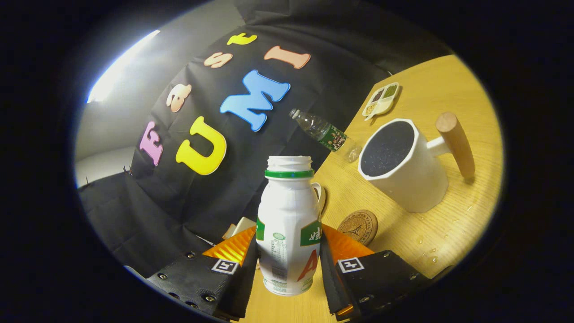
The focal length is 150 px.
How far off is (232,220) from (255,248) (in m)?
0.779

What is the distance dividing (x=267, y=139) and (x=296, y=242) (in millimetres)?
681

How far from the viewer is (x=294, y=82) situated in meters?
0.689

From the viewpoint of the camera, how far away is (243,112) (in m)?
0.702

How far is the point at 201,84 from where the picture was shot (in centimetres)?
66.2

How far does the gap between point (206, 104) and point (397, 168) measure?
92.7 cm

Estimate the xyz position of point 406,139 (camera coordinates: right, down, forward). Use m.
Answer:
(0.105, -0.029, 0.103)

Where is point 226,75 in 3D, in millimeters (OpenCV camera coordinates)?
(-400, -644, 665)

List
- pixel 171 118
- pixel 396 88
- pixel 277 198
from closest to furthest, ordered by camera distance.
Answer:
pixel 277 198, pixel 396 88, pixel 171 118

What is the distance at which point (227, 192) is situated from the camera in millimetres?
739

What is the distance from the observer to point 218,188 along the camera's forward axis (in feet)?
2.410

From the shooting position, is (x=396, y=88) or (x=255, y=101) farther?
(x=255, y=101)

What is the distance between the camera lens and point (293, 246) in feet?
0.299

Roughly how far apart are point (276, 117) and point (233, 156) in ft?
1.057

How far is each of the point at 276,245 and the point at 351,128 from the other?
0.692 metres

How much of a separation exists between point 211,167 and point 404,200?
2.696ft

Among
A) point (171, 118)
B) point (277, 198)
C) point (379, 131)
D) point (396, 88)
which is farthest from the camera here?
point (171, 118)

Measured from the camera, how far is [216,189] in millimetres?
735

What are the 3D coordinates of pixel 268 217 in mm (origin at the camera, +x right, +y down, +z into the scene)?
(-16, 41, 97)

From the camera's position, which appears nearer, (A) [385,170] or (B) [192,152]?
(A) [385,170]

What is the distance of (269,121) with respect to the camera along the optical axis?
714mm

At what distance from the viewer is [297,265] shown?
9.2cm

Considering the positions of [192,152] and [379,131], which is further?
[192,152]
